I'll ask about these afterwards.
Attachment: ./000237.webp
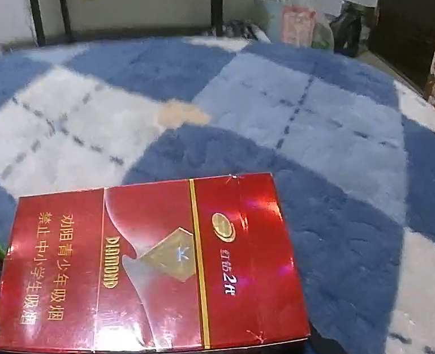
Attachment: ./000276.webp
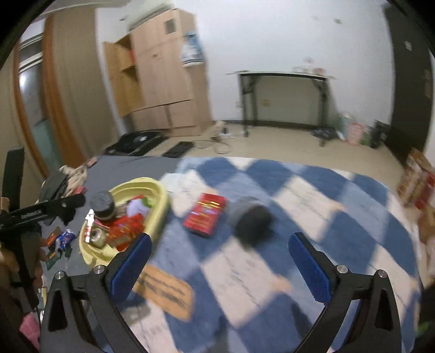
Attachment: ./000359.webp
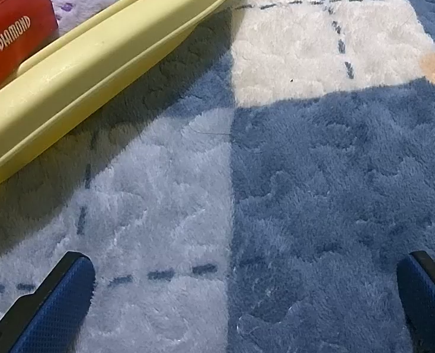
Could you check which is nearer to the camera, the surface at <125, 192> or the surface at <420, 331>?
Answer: The surface at <420, 331>.
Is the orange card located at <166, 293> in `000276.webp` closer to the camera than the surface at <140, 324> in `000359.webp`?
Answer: No.
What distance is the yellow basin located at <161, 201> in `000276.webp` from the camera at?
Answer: 399 mm.
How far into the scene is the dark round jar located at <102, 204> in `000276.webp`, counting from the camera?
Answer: 337 mm.
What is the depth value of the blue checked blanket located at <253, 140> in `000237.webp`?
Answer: 216 mm.
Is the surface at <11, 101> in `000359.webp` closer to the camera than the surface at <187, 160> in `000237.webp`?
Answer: Yes.
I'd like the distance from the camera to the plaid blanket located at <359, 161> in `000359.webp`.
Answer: 123 mm.
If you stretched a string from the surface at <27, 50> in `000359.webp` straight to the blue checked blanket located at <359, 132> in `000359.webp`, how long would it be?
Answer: 126 mm.
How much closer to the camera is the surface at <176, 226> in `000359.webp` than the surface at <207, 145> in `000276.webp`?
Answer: 1627 mm.
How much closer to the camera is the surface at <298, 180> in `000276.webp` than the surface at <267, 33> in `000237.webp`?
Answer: 1453 mm.
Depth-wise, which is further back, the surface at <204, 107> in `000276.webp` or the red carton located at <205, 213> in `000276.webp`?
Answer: The surface at <204, 107> in `000276.webp`.
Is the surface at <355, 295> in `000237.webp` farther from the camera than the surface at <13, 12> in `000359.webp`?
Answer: Yes.
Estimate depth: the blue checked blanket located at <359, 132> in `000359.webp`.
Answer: 130 mm.
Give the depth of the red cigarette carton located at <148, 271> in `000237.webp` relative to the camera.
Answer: 98 mm.
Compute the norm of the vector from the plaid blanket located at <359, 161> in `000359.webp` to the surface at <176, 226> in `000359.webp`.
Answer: 67 mm.
